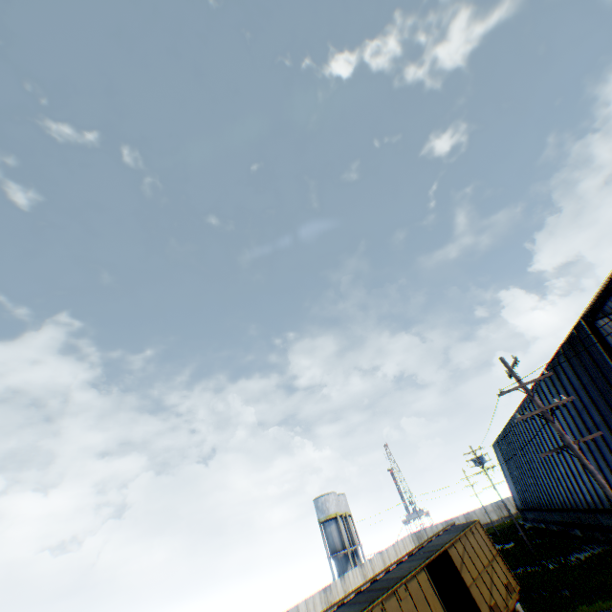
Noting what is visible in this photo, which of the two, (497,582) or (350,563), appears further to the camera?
(350,563)

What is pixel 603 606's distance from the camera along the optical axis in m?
13.7

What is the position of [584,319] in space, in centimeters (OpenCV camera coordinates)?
(1688, 84, 1853)

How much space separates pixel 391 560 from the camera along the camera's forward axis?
4066cm

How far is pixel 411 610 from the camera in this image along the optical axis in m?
11.4

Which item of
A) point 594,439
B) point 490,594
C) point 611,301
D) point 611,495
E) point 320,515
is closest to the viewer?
point 611,495

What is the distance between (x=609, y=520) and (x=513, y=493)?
32.7 m

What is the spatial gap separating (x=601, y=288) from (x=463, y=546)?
60.5 ft

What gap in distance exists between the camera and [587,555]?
2077cm

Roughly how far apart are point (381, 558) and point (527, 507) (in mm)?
23483

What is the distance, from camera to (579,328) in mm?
19094

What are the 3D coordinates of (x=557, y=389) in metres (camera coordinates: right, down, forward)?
(19.89, 6.61, 24.16)

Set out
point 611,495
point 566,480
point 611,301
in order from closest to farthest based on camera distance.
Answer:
1. point 611,495
2. point 611,301
3. point 566,480

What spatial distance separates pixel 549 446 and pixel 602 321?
56.2 ft

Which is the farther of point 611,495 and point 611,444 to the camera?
point 611,444

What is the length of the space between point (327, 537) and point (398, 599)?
43687mm

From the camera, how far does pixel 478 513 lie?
64.5 metres

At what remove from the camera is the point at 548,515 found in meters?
35.6

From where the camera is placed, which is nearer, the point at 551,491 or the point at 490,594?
the point at 490,594

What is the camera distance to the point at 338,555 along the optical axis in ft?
149

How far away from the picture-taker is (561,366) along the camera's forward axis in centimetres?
2255

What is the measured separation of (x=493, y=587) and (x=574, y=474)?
16.6 m

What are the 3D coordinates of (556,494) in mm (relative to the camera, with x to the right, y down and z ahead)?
(25052, 18921, 30656)
